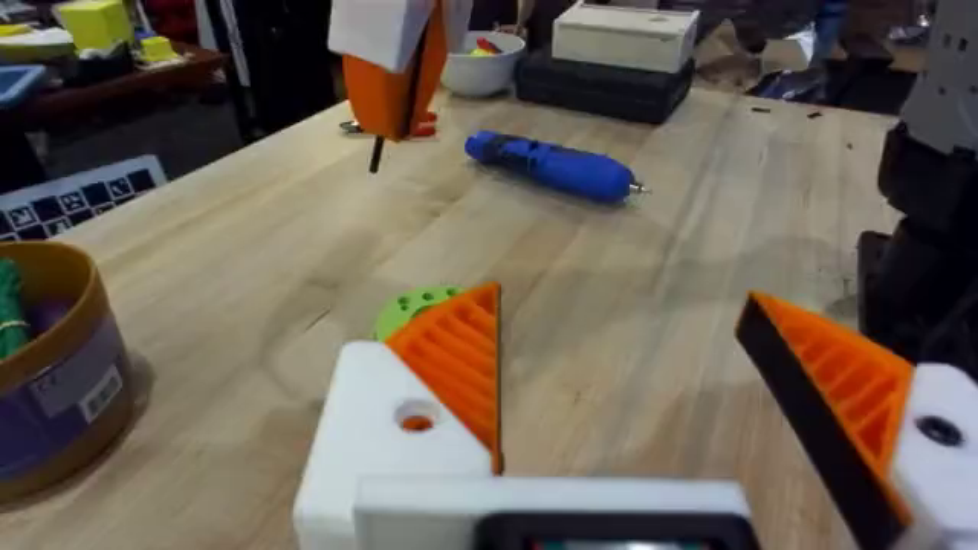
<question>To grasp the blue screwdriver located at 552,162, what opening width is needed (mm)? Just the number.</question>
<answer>47</answer>
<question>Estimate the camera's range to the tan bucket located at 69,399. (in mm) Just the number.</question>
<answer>304</answer>
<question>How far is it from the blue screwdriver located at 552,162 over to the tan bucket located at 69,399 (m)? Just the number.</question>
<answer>0.462</answer>
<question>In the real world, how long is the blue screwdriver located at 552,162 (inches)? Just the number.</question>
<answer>8.5</answer>
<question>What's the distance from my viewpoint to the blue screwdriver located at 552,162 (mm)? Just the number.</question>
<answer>599</answer>
